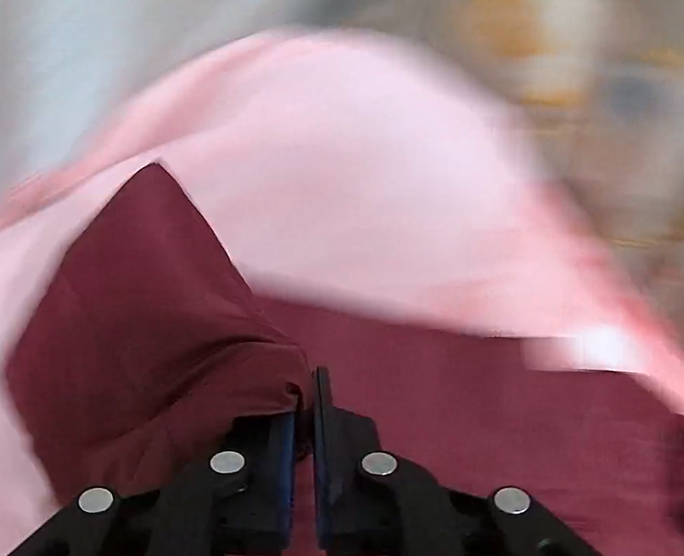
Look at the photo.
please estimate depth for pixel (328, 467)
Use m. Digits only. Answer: 0.079
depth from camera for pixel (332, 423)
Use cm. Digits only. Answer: 9.0
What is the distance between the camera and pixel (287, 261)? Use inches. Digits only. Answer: 9.7
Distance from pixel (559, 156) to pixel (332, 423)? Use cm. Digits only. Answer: 41.5
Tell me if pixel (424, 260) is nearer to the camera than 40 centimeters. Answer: Yes
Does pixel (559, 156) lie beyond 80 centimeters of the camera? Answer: No
